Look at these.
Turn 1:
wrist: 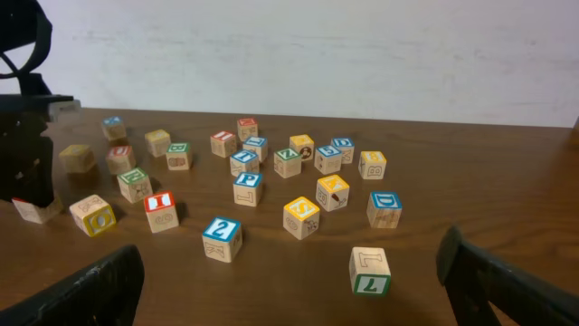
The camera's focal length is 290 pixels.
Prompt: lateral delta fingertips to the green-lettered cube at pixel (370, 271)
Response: Right 7 cm.

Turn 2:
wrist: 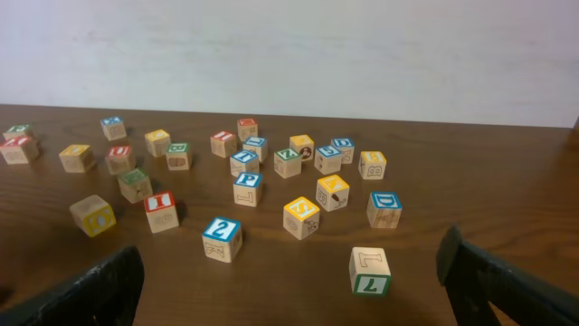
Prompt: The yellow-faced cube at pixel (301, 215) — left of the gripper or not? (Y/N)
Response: N.

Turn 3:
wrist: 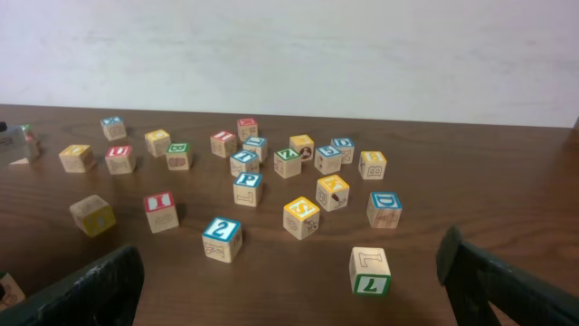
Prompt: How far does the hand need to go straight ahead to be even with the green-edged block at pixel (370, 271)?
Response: Approximately 12 cm.

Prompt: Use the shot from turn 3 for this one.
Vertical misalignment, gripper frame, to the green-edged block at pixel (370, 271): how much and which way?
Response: Down 12 cm.

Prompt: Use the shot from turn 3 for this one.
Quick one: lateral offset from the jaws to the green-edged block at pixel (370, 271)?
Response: Right 7 cm.

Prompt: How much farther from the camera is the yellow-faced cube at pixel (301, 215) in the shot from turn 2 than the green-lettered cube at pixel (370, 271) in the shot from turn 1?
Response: 6 cm.

